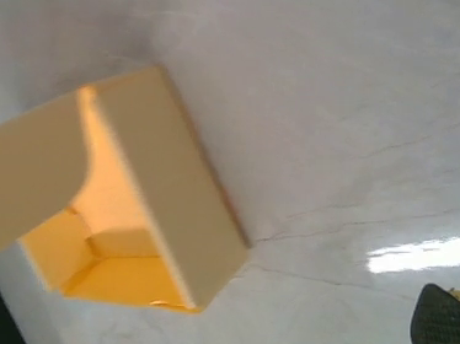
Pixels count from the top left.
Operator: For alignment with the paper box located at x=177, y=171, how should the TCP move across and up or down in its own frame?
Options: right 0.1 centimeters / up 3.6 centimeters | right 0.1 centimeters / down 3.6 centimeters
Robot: right 0.1 centimeters / down 3.6 centimeters
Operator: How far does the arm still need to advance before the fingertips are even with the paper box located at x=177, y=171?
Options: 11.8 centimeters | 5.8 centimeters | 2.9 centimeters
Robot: 11.8 centimeters
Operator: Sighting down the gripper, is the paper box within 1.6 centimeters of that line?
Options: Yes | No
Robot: No
